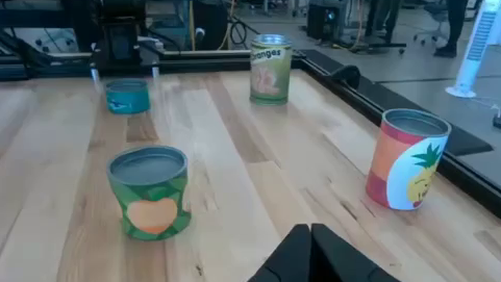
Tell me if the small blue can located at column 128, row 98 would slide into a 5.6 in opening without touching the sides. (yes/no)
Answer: Yes.
